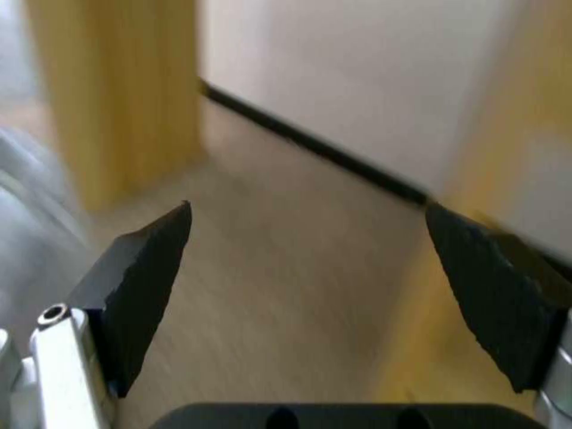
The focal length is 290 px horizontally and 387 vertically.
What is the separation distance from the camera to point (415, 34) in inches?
28.74

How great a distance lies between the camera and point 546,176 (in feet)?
2.27

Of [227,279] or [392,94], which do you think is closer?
[227,279]

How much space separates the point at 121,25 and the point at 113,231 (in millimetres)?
330

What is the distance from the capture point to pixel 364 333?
55.9cm

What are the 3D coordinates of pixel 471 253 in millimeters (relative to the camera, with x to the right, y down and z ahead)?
(62, 10, 96)

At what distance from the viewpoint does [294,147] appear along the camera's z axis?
3.341ft

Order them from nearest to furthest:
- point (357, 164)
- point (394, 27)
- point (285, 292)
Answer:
point (285, 292), point (394, 27), point (357, 164)

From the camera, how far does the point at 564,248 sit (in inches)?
28.38

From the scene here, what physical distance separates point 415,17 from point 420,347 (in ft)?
2.23

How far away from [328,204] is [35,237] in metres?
0.68

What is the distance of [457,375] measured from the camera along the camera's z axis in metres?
0.42

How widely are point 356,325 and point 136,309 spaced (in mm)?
538

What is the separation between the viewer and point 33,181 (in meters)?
0.71

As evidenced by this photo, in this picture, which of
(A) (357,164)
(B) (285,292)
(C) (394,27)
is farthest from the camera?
(A) (357,164)

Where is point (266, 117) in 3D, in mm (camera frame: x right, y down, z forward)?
(-71, -266, 1065)

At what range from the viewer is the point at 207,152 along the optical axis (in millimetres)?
916

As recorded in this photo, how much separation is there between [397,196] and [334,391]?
0.56m

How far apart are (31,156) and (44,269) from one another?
37.5 cm

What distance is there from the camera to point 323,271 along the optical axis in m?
0.65

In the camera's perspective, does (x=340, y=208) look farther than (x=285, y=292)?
Yes

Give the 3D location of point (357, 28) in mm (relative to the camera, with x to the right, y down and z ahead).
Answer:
(199, -389, 800)
